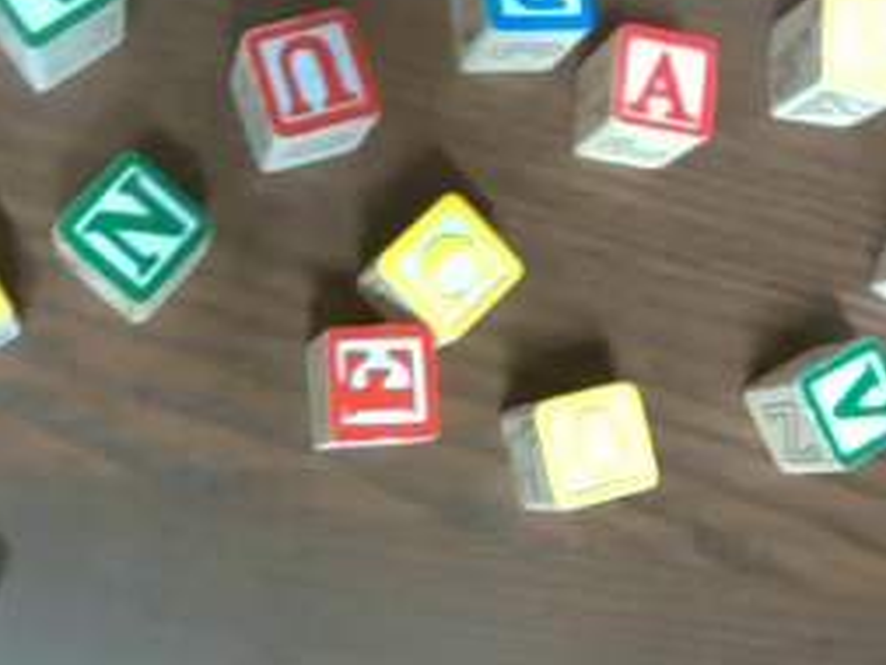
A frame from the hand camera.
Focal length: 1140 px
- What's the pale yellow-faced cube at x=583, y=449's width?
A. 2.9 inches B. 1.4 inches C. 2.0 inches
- B. 1.4 inches
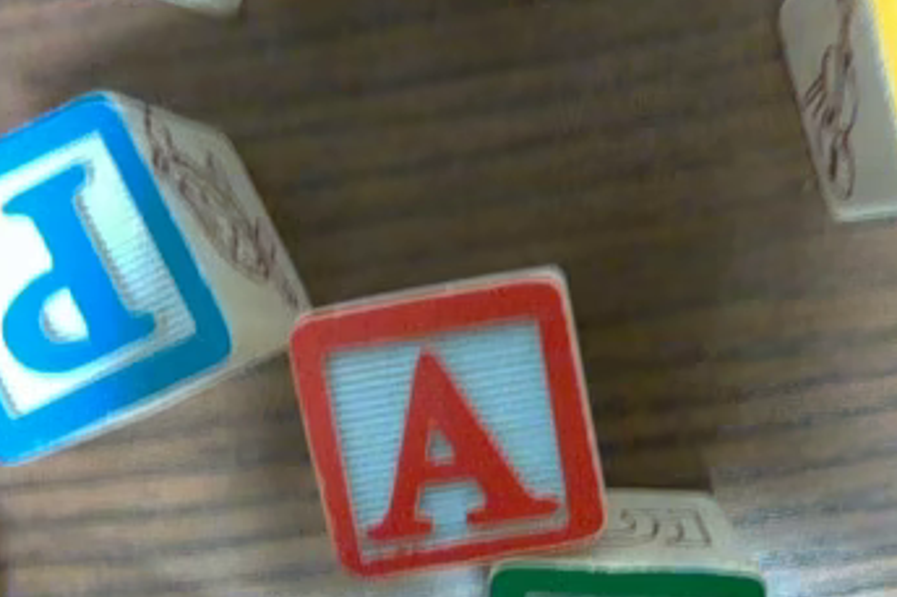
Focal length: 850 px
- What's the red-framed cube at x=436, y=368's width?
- 1.1 inches
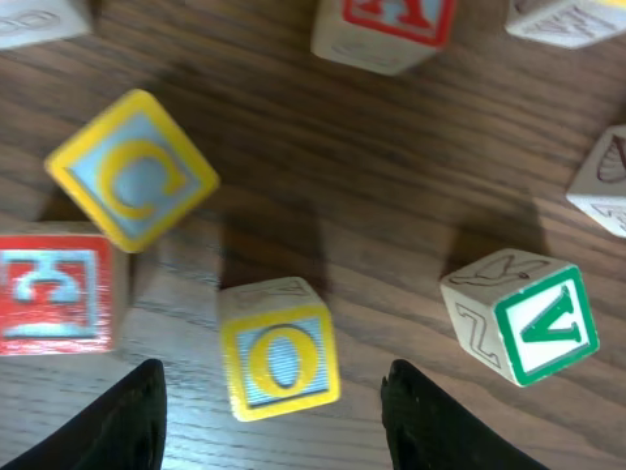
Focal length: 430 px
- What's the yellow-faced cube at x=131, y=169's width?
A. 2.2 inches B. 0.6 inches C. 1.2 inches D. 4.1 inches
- C. 1.2 inches
